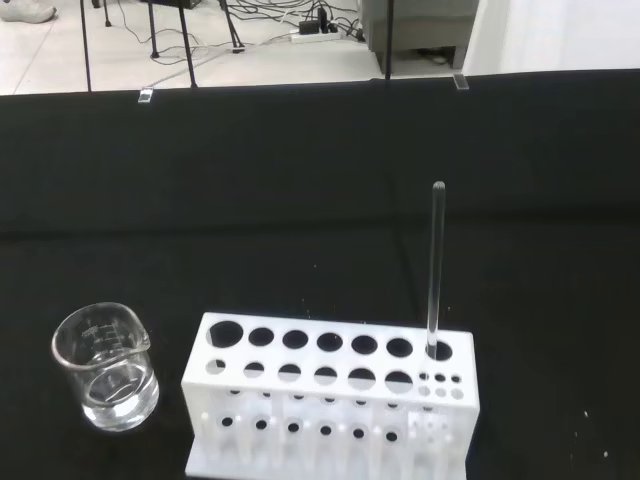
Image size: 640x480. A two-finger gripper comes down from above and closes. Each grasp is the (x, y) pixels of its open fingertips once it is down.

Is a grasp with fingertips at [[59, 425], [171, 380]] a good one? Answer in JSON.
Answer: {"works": false, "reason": "misses"}

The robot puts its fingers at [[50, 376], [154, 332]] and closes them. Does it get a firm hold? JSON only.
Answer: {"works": true}

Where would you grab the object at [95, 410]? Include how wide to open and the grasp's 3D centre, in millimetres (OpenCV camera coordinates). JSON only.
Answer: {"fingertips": [[48, 376], [156, 331]], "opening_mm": 90, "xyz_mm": [-184, 95, 517]}

